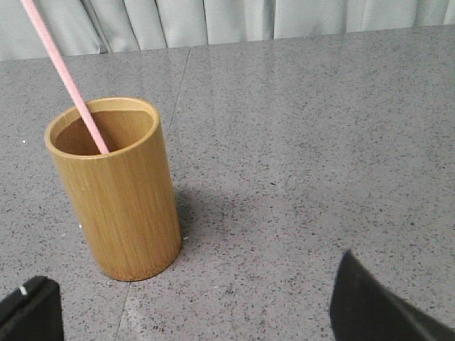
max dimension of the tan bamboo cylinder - 14.9 cm.
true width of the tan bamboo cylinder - 7.4 cm.
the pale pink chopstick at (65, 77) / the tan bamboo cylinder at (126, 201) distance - 10.3 cm.
